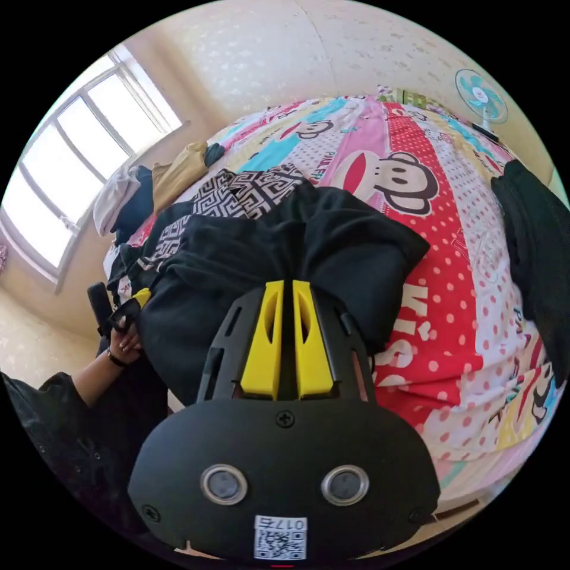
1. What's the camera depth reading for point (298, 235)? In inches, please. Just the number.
7
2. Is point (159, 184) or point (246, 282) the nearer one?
point (246, 282)
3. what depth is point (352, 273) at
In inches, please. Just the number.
5
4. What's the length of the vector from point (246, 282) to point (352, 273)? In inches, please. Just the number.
4
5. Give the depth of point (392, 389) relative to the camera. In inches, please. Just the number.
3
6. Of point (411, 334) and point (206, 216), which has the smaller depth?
point (411, 334)
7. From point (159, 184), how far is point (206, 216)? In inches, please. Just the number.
19
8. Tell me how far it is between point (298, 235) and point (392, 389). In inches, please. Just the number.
6
